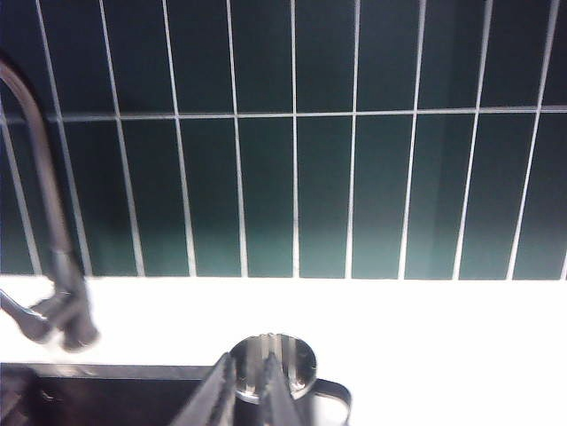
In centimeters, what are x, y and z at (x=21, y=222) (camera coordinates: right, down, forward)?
(-38.4, 1.5, 58.2)

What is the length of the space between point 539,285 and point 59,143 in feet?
2.293

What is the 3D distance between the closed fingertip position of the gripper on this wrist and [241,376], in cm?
28.3

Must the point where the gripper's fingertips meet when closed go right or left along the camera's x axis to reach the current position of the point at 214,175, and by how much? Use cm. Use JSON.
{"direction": "left", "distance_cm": 9.2}

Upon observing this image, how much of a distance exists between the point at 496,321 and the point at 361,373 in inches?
9.34

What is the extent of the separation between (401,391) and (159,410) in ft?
0.950

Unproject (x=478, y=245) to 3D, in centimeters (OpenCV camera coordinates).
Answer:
(26.7, 4.7, 56.9)

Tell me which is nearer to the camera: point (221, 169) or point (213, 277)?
point (221, 169)

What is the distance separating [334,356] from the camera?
52.1 centimetres

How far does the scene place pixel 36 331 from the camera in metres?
0.459

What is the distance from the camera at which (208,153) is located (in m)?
0.540

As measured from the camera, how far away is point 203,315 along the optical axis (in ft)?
1.993

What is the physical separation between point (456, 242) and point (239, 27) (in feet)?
1.329

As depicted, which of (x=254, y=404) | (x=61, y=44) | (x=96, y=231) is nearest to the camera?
(x=254, y=404)

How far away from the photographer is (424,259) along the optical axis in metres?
0.579

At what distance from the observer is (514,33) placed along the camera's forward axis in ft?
1.559

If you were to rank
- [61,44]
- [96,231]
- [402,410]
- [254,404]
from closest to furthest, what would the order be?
[254,404], [402,410], [61,44], [96,231]

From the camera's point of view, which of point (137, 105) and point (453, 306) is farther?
point (453, 306)

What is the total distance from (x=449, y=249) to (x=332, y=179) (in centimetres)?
19.6

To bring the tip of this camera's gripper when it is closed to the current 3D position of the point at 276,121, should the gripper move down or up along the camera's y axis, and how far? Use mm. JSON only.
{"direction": "up", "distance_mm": 154}

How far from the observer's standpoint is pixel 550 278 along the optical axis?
1.907 ft

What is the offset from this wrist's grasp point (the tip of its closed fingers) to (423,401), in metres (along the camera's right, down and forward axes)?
(0.160, 0.174, 0.356)

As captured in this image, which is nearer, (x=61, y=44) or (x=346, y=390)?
(x=346, y=390)

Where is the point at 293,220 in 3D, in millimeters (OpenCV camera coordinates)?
(7, 12, 567)

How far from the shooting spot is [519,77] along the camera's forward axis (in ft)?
1.616

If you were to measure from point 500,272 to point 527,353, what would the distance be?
113 millimetres

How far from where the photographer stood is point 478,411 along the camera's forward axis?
17.20 inches
